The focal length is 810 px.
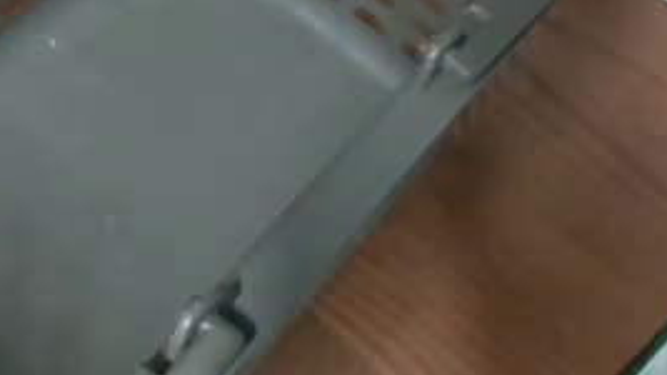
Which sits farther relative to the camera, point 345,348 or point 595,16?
point 595,16

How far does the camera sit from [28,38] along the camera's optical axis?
52.4 centimetres

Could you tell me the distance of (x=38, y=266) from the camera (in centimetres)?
47.3

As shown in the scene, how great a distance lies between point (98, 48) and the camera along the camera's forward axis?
1.730 ft

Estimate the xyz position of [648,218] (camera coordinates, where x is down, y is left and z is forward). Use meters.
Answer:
(0.020, -0.207, 0.512)

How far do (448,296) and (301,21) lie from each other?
20.0 centimetres

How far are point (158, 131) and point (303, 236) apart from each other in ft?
1.031

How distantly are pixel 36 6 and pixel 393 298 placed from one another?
0.274m

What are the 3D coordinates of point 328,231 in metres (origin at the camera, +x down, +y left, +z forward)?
(0.012, 0.001, 0.211)

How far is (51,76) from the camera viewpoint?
51.8 centimetres

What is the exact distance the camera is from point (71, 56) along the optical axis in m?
0.524

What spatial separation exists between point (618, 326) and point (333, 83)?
0.234 metres

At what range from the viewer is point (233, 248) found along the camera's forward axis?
479mm

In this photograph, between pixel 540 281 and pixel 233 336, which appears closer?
pixel 233 336

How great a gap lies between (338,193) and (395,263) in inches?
11.15

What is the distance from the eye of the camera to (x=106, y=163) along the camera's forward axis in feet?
1.635

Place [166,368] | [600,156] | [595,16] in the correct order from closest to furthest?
1. [166,368]
2. [600,156]
3. [595,16]

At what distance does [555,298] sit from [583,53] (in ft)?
0.600

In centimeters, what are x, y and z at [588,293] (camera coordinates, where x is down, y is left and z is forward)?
(6.6, -16.0, 48.9)

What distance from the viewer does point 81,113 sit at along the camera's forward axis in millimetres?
510

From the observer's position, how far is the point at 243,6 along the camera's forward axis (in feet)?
1.782

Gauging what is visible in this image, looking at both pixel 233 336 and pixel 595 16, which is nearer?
pixel 233 336

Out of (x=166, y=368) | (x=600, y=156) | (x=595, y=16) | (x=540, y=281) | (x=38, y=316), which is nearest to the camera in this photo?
(x=166, y=368)
